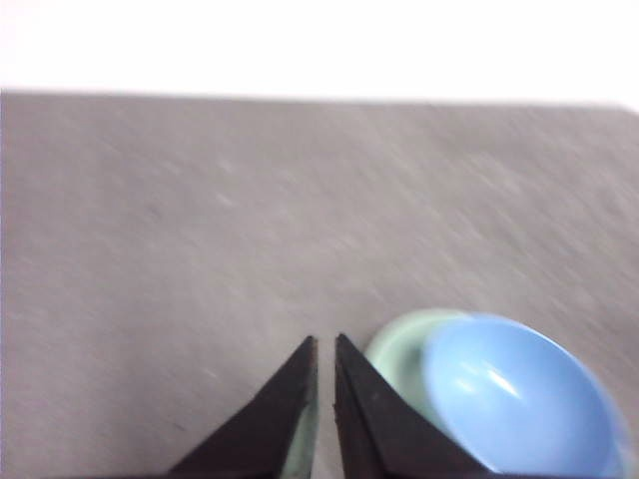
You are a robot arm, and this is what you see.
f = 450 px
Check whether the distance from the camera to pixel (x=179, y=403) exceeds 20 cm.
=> Yes.
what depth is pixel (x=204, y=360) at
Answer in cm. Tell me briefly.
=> Approximately 36.3 cm.
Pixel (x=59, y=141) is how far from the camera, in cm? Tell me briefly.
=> About 55.9 cm.
